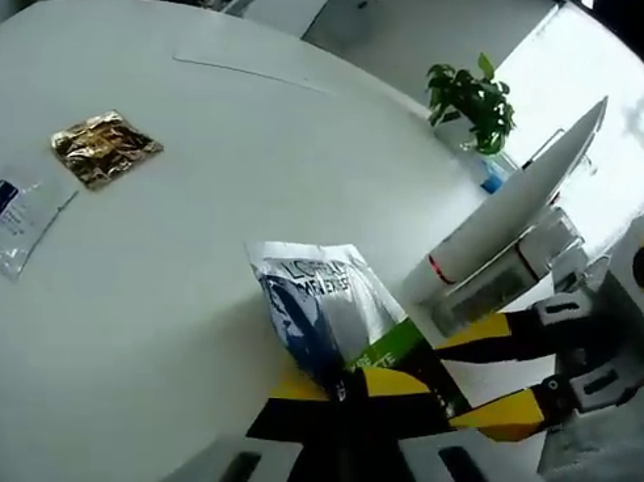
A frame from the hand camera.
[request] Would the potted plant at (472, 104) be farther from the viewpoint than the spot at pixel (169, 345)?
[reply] yes
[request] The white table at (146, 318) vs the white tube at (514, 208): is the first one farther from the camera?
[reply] no
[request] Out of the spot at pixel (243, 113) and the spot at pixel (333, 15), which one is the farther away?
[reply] spot at pixel (333, 15)
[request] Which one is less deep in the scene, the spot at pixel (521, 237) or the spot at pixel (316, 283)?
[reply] spot at pixel (316, 283)
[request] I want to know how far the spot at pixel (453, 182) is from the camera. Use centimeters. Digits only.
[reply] 51.0
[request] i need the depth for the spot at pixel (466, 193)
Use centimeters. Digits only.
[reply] 52.5
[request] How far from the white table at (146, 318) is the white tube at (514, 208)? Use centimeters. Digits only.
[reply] 19.0
